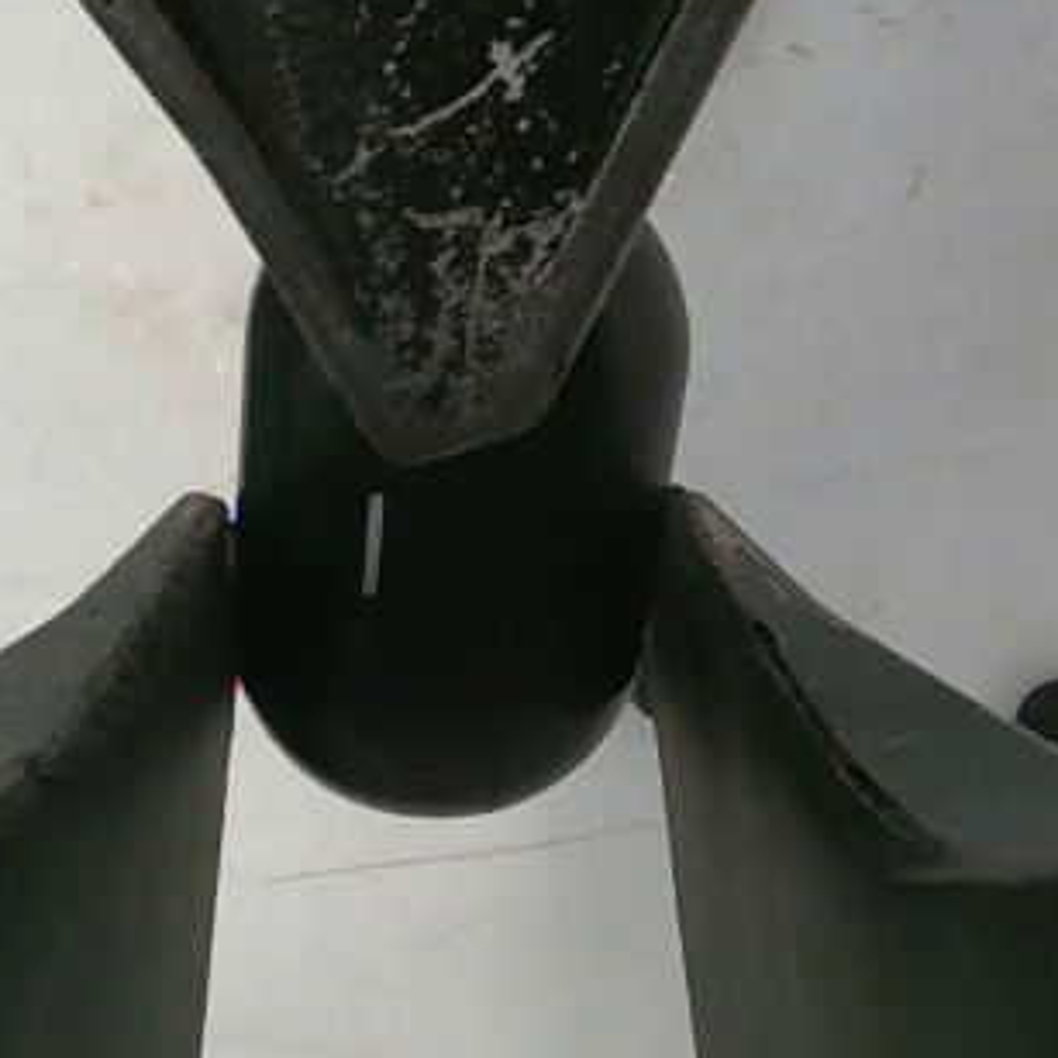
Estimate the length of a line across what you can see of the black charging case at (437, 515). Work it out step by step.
Actual size ≈ 3.9 cm
Endpoints: (234, 500), (660, 532)
Size in pixels = √((660 - 234)² + (532 - 500)²) = 427 px
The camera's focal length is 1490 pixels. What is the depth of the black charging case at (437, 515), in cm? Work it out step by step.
Distance = focal length · actual size / size in pixels = 1490 · 3.9 / 427 = 13.6 cm
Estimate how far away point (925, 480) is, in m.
0.312
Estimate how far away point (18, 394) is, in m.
0.272
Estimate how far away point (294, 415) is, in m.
0.127
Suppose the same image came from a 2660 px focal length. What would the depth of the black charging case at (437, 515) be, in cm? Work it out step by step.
Distance = focal length · actual size / size in pixels = 2660 · 3.9 / 427 = 24.3 cm
